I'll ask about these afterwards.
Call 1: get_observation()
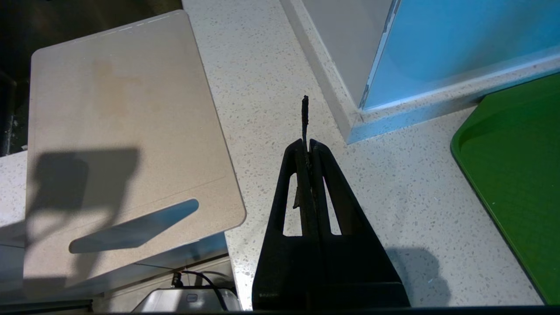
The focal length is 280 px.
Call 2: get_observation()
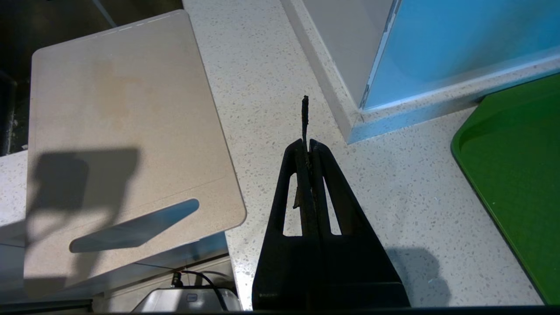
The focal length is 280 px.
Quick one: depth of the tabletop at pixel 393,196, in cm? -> 33.4
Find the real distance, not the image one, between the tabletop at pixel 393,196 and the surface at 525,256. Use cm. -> 14.5
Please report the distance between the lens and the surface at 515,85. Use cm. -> 35.5
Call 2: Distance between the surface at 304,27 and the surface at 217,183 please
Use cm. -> 25.2
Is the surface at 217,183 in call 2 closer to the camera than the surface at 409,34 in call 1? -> no
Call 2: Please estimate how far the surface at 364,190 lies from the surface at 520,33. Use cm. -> 22.9
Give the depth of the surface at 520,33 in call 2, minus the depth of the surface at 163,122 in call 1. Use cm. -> -10.9
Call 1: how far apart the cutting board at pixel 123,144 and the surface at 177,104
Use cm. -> 9.2
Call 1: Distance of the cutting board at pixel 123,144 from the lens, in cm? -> 38.3
